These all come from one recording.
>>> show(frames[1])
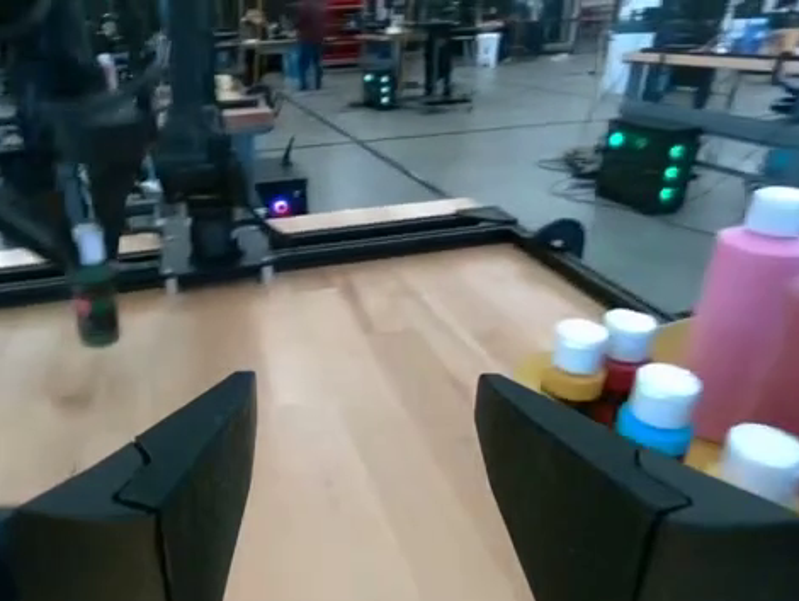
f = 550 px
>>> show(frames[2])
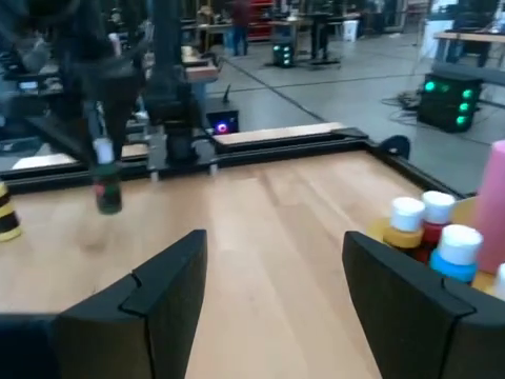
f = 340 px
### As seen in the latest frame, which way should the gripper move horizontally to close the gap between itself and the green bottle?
left

